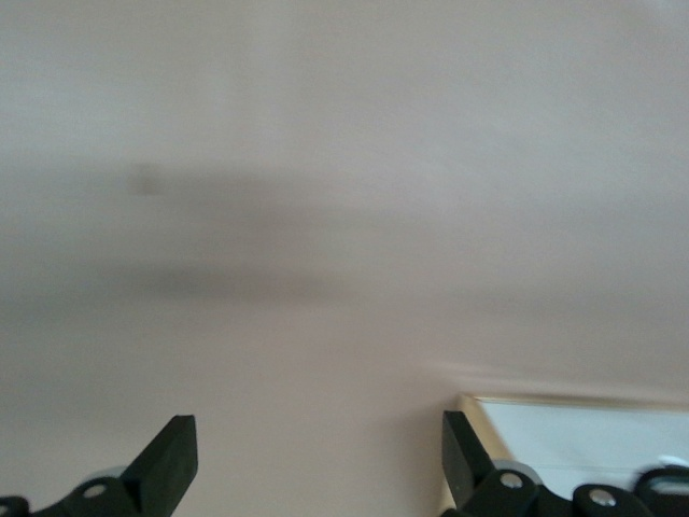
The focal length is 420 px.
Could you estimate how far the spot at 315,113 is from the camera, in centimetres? Approximately 38cm
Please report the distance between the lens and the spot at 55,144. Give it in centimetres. Approximately 37cm
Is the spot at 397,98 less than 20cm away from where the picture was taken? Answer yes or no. No
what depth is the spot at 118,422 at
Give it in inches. Approximately 17in
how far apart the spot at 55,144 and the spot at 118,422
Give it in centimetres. Approximately 29cm
